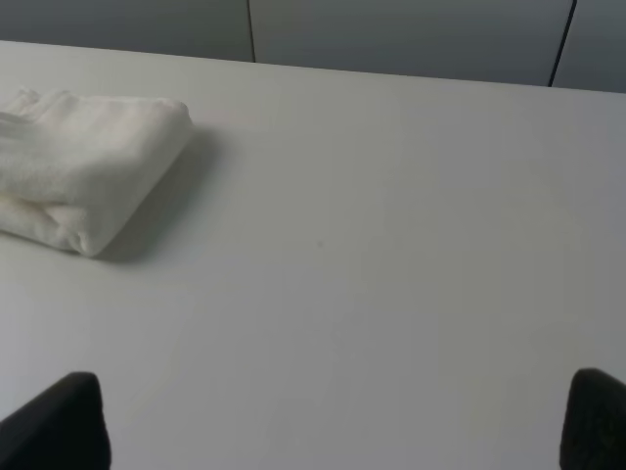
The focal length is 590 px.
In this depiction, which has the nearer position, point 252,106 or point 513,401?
point 513,401

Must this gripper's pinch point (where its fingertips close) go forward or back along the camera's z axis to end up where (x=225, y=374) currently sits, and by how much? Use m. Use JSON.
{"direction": "forward", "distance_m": 0.290}

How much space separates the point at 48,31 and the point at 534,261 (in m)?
0.713

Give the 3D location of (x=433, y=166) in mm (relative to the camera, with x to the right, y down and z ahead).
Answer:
(114, -67, 550)

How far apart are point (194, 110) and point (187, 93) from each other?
32 millimetres

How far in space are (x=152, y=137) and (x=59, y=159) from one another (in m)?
0.078

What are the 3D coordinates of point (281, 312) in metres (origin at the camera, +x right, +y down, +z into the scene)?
(-0.023, 0.055, 0.443)

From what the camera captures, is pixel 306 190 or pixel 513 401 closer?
pixel 513 401

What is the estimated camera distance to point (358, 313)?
0.442m

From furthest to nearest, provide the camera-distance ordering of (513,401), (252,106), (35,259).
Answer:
1. (252,106)
2. (35,259)
3. (513,401)

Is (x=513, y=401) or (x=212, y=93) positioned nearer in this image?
(x=513, y=401)

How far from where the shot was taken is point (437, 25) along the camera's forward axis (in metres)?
0.712

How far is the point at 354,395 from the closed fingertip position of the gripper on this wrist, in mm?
290

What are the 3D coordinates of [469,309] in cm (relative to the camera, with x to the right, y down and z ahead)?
(11.7, 5.3, 44.1)

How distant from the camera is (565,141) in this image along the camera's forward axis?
569mm

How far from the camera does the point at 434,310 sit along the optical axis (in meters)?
0.442

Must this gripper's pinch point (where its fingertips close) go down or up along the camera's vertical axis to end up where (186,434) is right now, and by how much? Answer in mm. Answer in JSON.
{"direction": "down", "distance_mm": 94}

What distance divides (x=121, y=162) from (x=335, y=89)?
255mm

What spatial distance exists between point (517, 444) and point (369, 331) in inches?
4.77

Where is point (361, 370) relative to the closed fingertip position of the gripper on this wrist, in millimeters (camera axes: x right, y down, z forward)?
(30, 61, 291)

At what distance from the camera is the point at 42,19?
2.660ft

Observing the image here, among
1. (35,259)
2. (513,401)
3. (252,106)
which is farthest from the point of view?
(252,106)

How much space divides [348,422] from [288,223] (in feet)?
0.599

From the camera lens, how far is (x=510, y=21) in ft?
2.265

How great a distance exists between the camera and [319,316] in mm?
441

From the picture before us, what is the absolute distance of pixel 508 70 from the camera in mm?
735

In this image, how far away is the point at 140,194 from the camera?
0.499m
